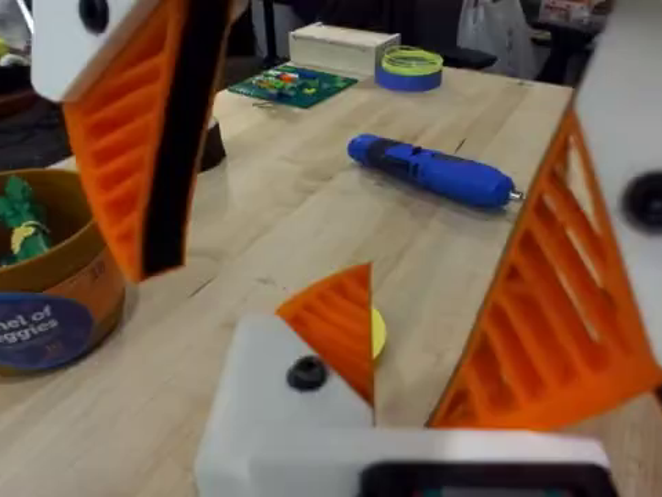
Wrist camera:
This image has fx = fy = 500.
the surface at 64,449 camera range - 12.8 inches.
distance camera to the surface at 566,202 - 4.4 inches.
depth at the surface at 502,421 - 5.2 inches.
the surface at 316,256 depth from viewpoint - 18.9 inches.
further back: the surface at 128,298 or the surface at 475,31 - The surface at 475,31.
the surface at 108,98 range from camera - 6.6 inches.
